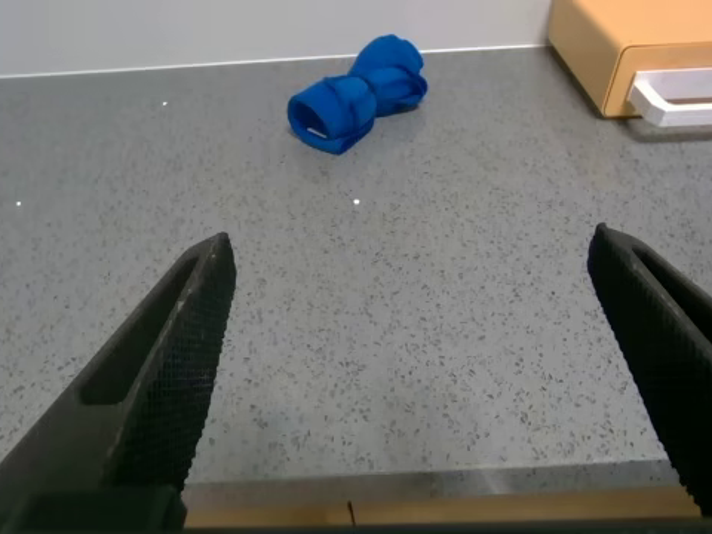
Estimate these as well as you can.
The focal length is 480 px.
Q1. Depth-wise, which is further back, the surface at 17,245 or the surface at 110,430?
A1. surface at 17,245

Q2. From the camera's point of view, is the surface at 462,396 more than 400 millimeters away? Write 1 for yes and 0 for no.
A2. 0

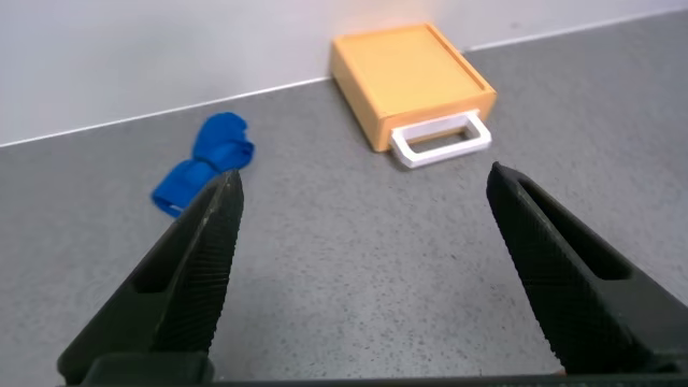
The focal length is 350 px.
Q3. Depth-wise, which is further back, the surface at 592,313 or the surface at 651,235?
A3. surface at 651,235

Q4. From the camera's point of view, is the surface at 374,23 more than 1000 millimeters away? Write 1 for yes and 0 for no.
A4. 0

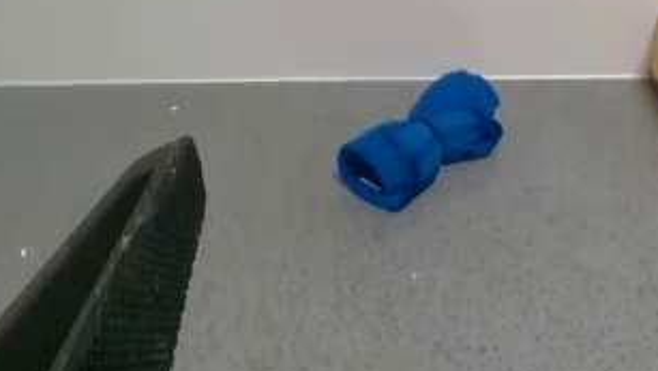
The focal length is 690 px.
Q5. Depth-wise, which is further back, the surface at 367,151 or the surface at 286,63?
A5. surface at 286,63

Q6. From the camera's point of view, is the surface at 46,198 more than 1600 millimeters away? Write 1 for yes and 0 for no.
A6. 0

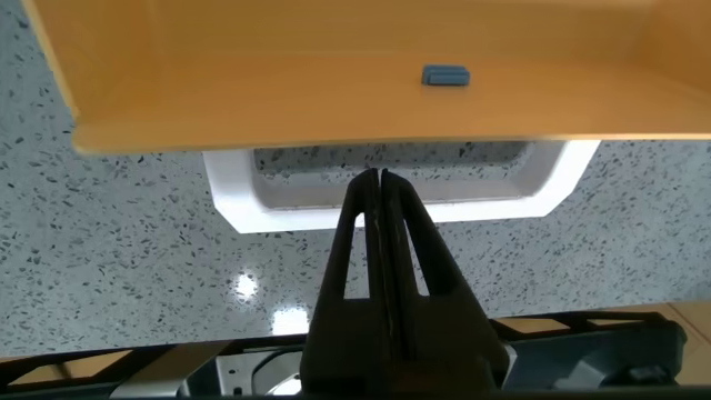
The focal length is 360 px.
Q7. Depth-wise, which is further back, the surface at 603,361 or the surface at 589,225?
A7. surface at 603,361

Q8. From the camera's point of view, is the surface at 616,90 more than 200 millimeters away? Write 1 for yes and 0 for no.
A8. 0

